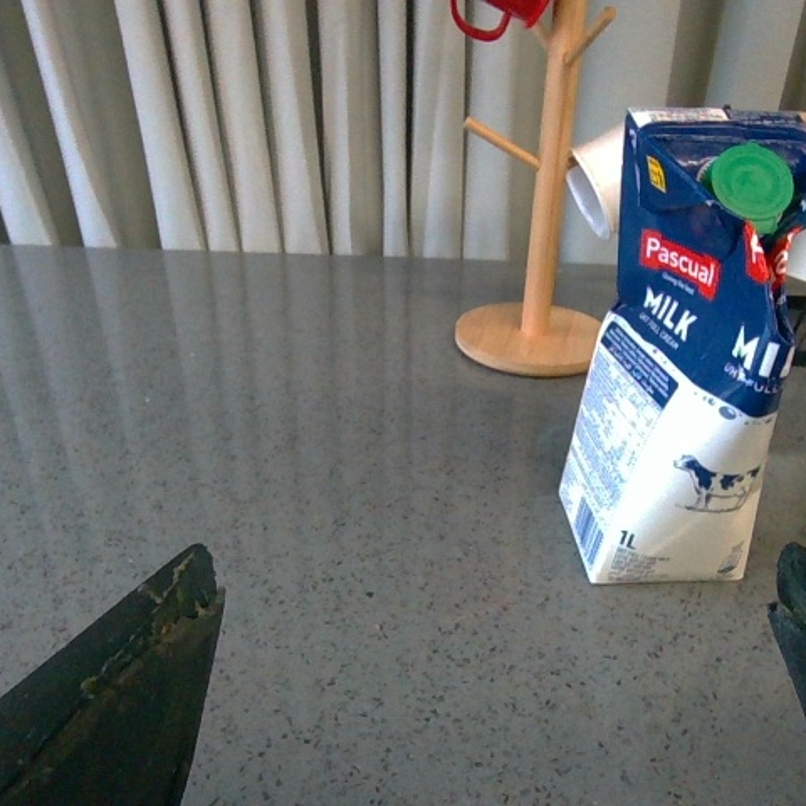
Q: How much jaw opening does the green cap located at (751, 180) require? Roughly is fine.
A: 3 centimeters
Q: quick check: the wooden mug tree located at (531, 336) or the green cap located at (751, 180) closer to cam?
[1] the wooden mug tree
[2] the green cap
A: [2] the green cap
